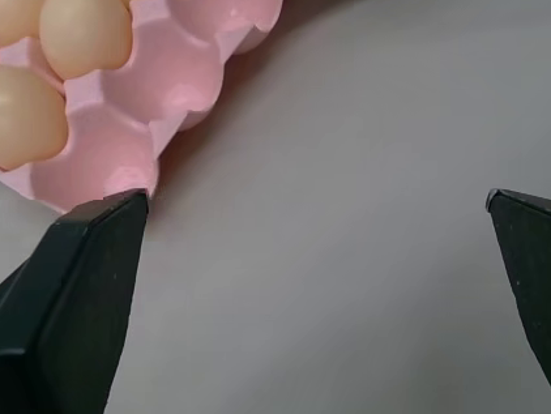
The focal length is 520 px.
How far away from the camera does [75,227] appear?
0.074m

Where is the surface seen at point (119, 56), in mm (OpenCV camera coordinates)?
(-64, -61, 206)

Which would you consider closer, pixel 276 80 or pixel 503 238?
pixel 503 238

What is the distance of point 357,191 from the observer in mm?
191

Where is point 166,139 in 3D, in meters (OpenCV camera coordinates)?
(-0.039, -0.024, 0.183)

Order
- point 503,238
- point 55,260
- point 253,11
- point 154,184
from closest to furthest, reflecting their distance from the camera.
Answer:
point 55,260 < point 503,238 < point 154,184 < point 253,11

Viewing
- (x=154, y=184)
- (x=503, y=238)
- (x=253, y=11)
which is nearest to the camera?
(x=503, y=238)

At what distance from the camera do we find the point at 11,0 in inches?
8.38

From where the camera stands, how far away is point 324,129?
0.208 meters

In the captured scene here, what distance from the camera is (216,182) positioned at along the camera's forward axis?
0.207 metres

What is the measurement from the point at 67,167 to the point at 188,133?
0.052 metres

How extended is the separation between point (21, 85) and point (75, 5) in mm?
38

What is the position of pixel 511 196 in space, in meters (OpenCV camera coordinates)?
(0.044, -0.002, 0.095)

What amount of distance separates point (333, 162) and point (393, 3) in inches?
3.46

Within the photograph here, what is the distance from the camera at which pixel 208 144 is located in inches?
8.51

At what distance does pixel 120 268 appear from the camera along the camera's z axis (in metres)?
0.086

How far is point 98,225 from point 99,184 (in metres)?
0.135

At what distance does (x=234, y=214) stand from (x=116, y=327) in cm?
11.6

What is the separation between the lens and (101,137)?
0.200 m

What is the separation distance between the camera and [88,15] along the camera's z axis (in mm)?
199

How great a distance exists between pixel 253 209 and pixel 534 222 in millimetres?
122

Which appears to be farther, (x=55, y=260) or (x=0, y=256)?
(x=0, y=256)

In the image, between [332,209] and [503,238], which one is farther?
[332,209]
